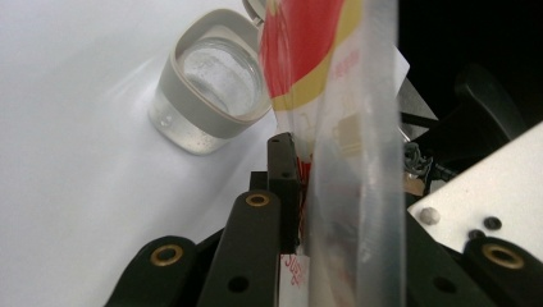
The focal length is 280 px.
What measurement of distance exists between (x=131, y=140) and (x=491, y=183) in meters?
0.242

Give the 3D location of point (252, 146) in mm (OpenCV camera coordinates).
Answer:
(-18, -7, 294)

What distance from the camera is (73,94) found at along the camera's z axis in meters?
0.222

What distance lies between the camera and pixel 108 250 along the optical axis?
21.1 centimetres

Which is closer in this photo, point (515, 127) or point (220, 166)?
point (220, 166)

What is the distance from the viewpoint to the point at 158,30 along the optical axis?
269 mm

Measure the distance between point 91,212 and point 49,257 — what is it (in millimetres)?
38

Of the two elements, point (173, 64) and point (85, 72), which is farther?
point (85, 72)

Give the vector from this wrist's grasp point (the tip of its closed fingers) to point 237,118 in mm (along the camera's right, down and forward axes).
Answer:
(-32, -29, 66)

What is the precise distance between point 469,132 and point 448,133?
1.24 inches

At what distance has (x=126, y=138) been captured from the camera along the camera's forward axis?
235 mm

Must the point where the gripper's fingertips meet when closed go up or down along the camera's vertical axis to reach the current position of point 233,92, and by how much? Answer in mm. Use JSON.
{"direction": "up", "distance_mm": 66}

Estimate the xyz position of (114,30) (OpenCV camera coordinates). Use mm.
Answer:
(-141, -111, 249)

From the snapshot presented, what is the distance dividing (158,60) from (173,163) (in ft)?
0.329

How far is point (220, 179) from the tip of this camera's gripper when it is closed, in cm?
16.7

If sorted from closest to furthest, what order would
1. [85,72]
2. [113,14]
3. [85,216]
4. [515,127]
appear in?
[85,216]
[85,72]
[113,14]
[515,127]

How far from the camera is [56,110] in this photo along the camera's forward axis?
215 millimetres

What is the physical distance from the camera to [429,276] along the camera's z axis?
5.2cm

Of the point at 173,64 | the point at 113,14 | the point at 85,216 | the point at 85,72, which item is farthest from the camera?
the point at 113,14

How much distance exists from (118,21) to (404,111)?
138.3 centimetres

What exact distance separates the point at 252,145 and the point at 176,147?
79 millimetres

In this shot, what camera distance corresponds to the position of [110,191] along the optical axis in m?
0.221

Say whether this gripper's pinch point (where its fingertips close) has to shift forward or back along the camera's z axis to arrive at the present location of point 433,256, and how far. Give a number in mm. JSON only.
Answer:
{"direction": "back", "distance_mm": 56}

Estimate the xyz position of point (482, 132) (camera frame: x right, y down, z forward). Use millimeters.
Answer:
(312, -30, 405)

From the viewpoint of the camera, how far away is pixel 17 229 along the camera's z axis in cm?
18.9

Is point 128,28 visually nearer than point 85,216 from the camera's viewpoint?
No

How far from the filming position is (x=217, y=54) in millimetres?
222
